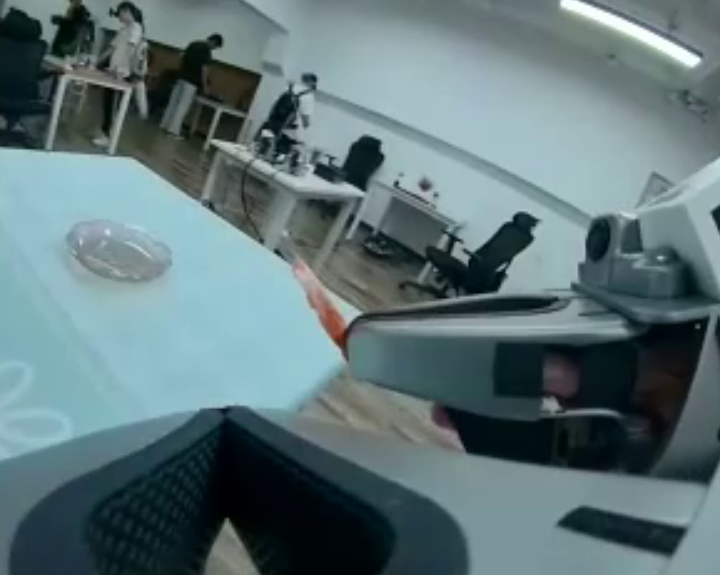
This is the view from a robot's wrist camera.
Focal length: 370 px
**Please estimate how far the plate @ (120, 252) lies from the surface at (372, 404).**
1.58 m.

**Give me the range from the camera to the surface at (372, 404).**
1.86 m.

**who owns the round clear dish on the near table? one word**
unknown

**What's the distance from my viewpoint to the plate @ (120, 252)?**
0.46 m.

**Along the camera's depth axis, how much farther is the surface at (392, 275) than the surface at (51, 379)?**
3.52 m.

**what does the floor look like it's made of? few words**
wood or wood-look planks

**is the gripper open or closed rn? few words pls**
can't tell from this view

